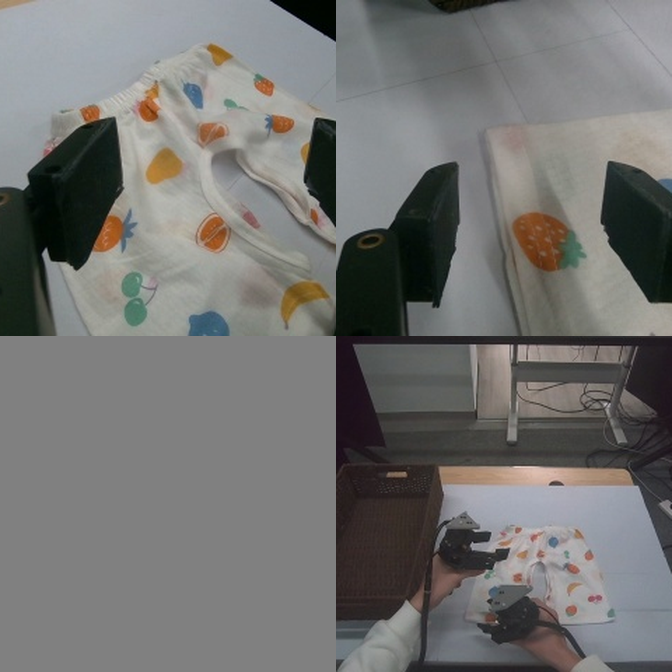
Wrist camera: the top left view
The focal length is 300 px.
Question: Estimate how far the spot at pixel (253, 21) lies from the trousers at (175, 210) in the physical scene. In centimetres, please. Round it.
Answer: 32 cm

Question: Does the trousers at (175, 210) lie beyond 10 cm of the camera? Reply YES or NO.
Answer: YES

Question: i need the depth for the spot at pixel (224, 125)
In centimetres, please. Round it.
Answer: 25 cm

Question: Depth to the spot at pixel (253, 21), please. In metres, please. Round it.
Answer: 0.42 m

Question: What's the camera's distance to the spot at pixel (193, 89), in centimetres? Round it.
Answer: 30 cm

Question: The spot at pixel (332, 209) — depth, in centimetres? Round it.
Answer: 9 cm

